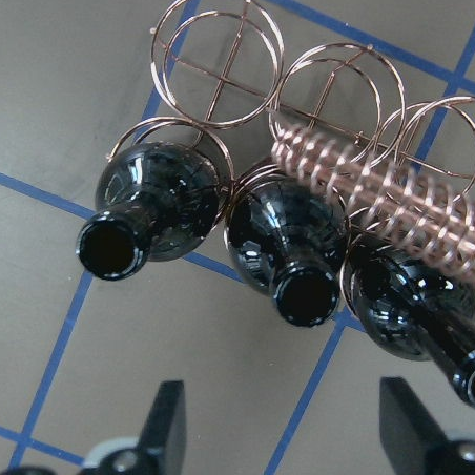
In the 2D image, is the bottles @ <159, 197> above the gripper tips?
yes
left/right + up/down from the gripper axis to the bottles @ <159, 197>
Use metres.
0.055 metres left; 0.064 metres up
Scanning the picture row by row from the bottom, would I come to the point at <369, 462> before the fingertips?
yes
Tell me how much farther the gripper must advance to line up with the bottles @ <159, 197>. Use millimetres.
86 millimetres
